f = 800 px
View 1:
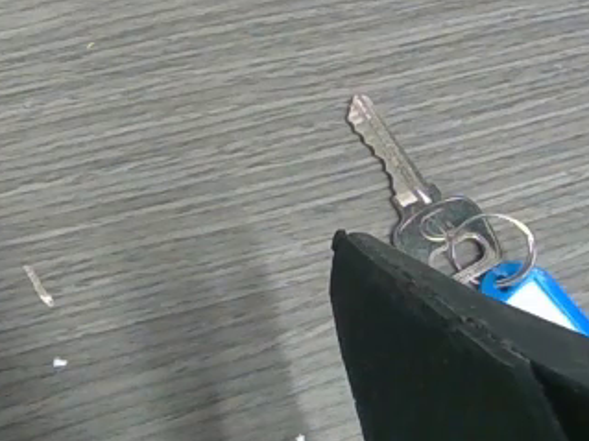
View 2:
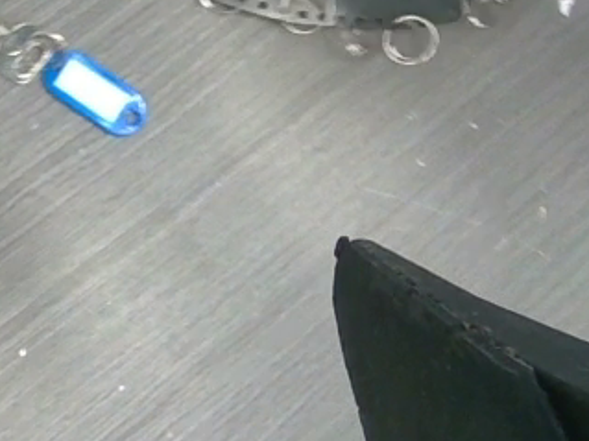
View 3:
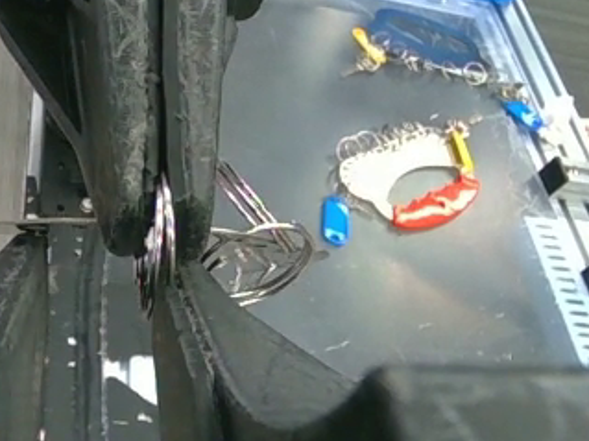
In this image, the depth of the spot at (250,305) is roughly 618 mm.
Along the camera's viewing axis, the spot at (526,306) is 745 mm out.
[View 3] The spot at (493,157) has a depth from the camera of 843 mm.
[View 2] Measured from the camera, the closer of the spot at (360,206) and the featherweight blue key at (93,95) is the featherweight blue key at (93,95).
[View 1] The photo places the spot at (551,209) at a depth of 219 mm.
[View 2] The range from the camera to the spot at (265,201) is 367 mm.
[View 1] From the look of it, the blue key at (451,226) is 208 mm from the camera.
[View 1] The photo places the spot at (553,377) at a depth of 88 mm.
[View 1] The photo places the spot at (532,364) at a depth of 92 mm.
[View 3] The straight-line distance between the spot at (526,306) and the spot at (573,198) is 156 mm.
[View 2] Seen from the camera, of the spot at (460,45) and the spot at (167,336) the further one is the spot at (460,45).
